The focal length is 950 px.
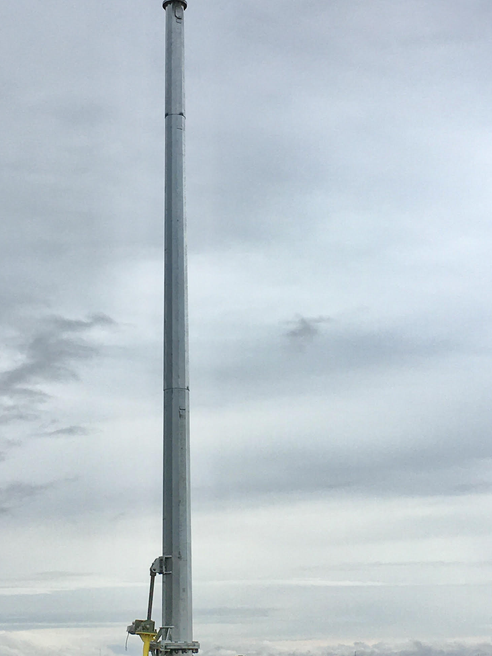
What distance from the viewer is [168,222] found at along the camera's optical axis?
1809 cm

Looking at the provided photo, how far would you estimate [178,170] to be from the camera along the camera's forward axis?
59.9ft

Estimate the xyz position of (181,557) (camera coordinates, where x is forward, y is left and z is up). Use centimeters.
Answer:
(1627, 112, -396)

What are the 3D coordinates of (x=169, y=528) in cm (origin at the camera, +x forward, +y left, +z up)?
(1649, 136, -350)

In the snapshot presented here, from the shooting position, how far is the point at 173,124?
1857 centimetres

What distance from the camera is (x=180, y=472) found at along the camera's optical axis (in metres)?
16.7

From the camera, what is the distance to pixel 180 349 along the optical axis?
17.4m

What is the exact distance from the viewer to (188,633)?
16.1 metres

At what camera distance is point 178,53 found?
744 inches

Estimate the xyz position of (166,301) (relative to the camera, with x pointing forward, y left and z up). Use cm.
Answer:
(1769, 150, 50)

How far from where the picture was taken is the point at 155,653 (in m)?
15.8

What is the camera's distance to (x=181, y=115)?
18.7 m
